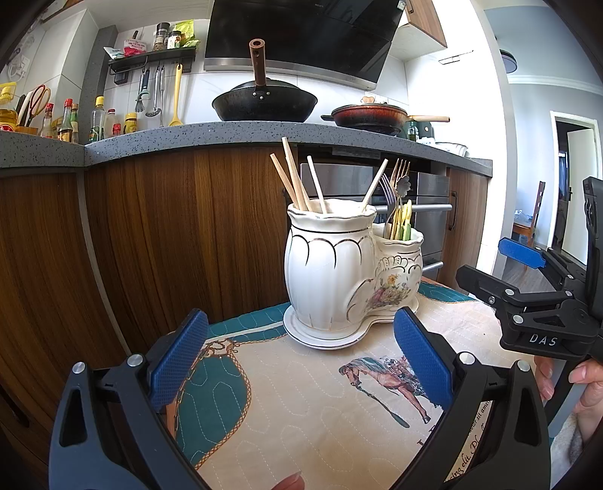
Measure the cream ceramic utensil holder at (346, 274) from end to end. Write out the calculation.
Real span ≈ 14.1 cm
Edge pixels: (348, 335), (357, 202)
Span in pixels = √((357 − 348)² + (335 − 202)²) = 133 px
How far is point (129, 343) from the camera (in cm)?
42.1
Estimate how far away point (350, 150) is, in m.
0.641
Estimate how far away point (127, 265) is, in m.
0.387
